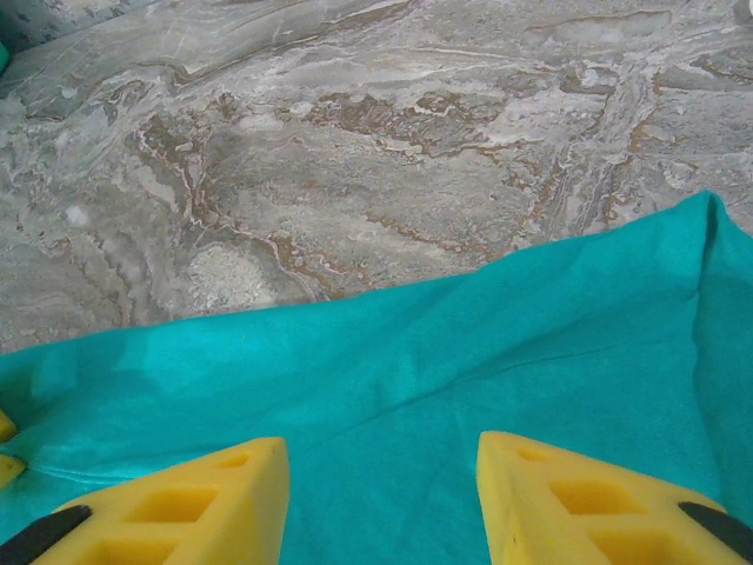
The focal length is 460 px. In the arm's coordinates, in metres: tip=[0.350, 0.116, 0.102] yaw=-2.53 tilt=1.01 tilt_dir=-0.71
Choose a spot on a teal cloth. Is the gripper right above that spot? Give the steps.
Teal cloth: pixel (602, 346)
Where the gripper would land: (466, 492)
Error right in the image ≈ 0.053 m
Error up in the image ≈ 0.044 m
Image right, in the arm's axes = (cos(yaw), sin(yaw)) = (cos(-2.53), sin(-2.53)) = (-0.819, -0.574)
Image up, in the arm's axes = (-sin(yaw), cos(yaw)) = (0.574, -0.819)
Move = error right * image right + error up * image up = 0.053 * (-0.819, -0.574) + 0.044 * (0.574, -0.819) = (-0.018, -0.066) m
New position = tip + move = (0.350, 0.116) + (-0.018, -0.066) = (0.332, 0.050) m
Length of the move = sqrt((-0.018)^2 + (-0.066)^2) = 0.068 m
Lined up (within 0.02 m)? 0.068 >= 0.02, so no
